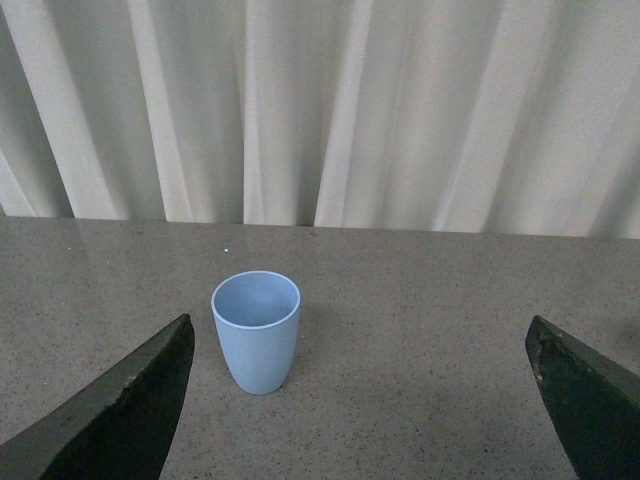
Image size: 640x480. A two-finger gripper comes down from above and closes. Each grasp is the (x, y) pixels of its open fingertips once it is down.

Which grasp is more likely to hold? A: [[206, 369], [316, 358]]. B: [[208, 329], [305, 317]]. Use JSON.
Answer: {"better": "B", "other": "slips"}

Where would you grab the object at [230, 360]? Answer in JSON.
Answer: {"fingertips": [[208, 326], [306, 317]]}

